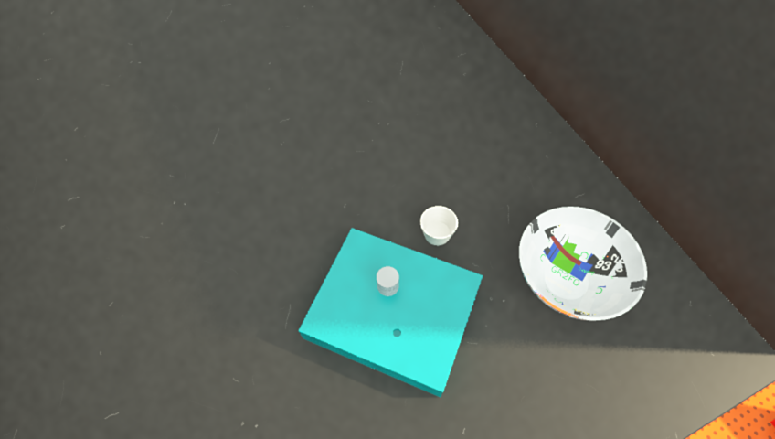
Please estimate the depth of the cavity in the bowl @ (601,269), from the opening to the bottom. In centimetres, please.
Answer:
6.9 centimetres.
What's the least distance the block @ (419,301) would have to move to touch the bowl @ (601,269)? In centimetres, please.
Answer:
5.5 centimetres.
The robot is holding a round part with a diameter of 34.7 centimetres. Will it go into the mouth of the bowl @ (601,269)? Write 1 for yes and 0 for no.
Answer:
0
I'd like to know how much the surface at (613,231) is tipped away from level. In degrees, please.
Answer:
67 degrees.
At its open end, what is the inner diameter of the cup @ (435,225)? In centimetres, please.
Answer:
5.4 centimetres.
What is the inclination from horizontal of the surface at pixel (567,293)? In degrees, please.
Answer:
0 degrees.
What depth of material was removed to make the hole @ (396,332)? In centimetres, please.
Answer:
0.6 centimetres.
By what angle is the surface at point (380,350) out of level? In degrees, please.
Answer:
0 degrees.
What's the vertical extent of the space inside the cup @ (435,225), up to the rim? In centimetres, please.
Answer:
3.4 centimetres.
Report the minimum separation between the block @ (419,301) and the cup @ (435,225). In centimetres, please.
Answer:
3.1 centimetres.
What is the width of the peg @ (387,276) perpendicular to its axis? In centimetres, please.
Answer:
3.1 centimetres.
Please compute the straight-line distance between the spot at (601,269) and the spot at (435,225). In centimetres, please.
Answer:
25.7 centimetres.
